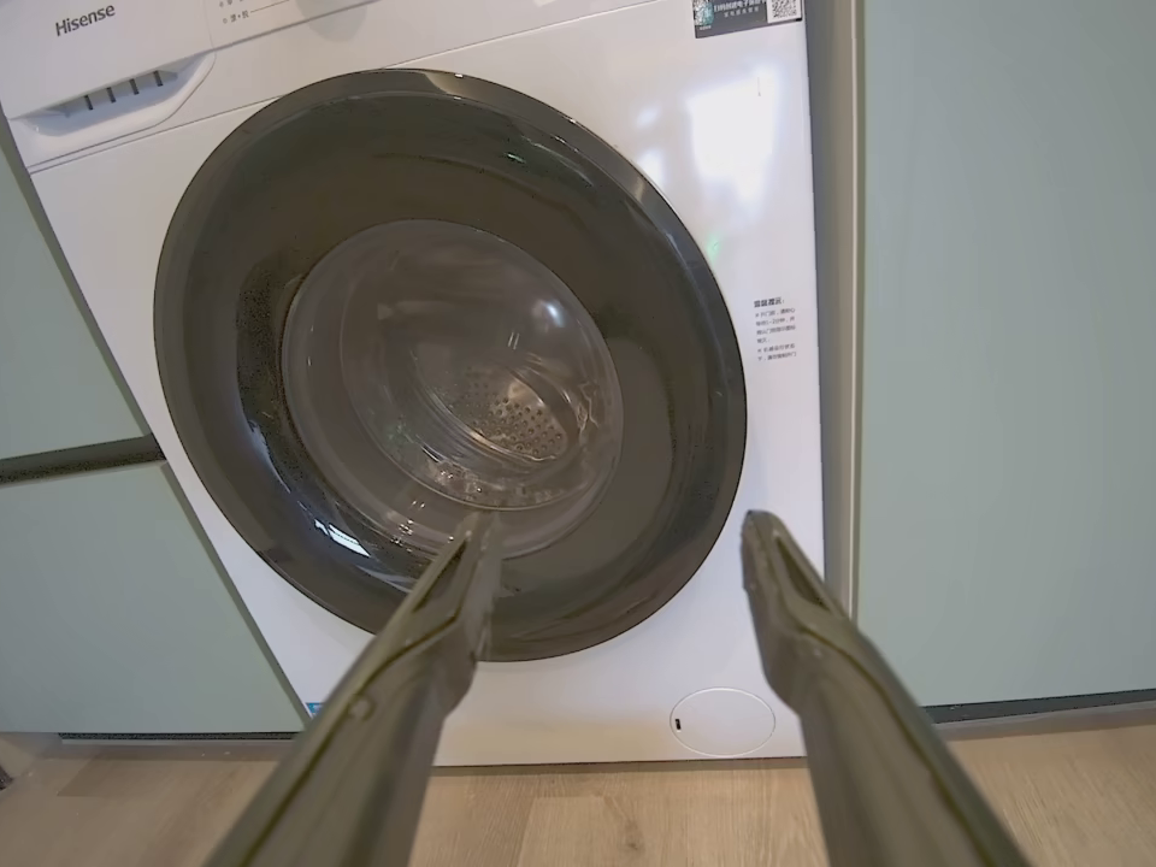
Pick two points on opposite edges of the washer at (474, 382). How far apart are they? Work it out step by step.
True size ≈ 60.6 cm
Edges: (128, 382), (817, 382)
Apparent size = 817 − 128 = 689 px
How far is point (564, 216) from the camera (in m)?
0.425
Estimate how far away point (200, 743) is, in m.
0.867
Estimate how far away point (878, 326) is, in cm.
47.0
